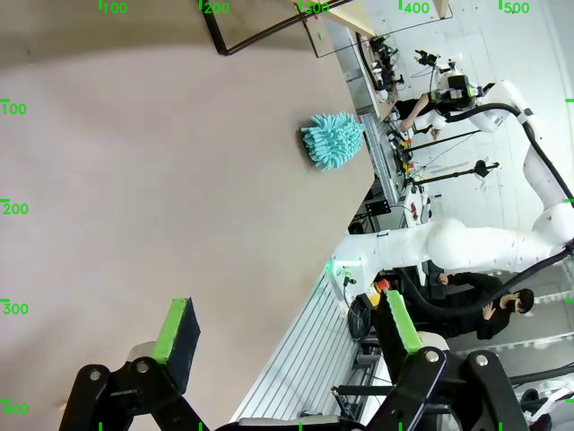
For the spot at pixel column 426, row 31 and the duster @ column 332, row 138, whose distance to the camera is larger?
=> the spot at pixel column 426, row 31
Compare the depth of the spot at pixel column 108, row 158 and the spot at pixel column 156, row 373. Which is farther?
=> the spot at pixel column 108, row 158
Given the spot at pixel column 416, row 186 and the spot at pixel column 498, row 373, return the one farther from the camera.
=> the spot at pixel column 416, row 186
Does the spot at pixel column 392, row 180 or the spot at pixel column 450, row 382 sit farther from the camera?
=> the spot at pixel column 392, row 180
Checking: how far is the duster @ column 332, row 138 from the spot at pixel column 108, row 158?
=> 42.3 centimeters
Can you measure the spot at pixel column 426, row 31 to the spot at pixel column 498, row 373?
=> 346.3 centimeters
